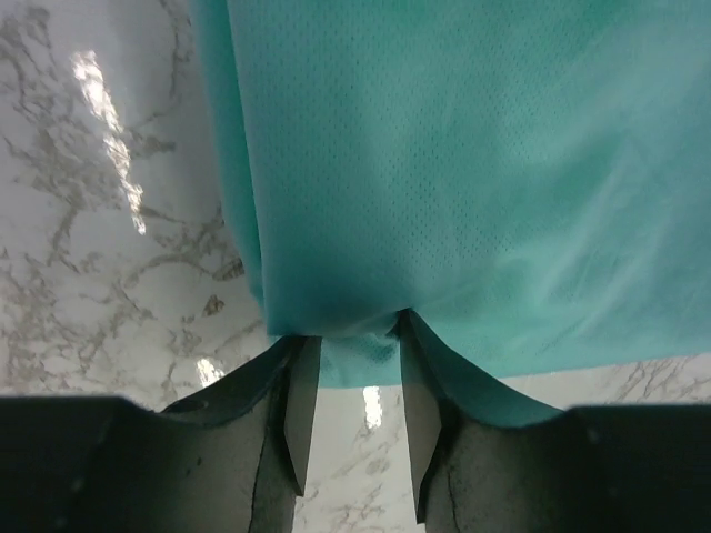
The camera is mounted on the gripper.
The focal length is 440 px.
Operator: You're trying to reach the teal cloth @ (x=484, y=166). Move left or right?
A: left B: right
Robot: B: right
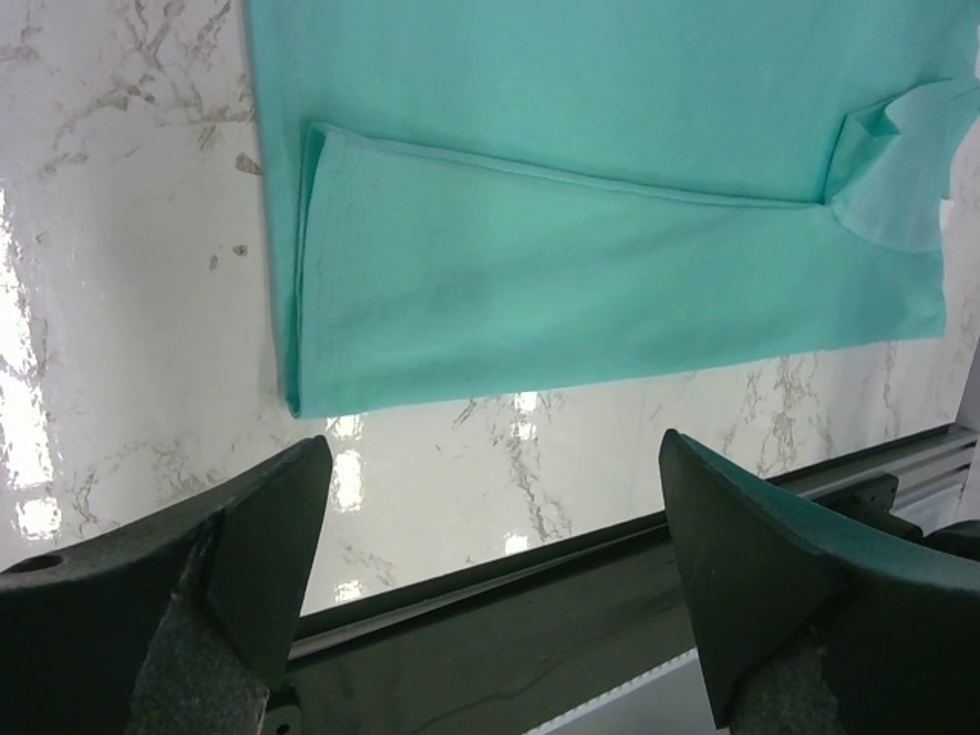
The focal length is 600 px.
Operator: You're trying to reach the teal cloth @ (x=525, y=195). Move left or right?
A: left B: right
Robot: B: right
